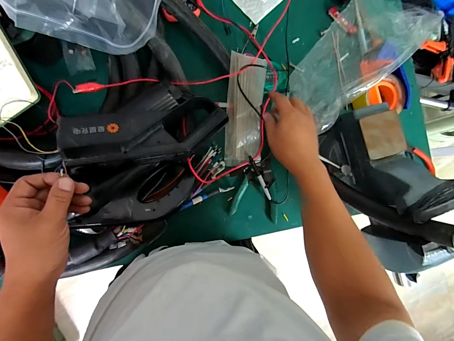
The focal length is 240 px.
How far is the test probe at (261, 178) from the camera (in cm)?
49.8
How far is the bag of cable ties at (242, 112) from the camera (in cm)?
48.9
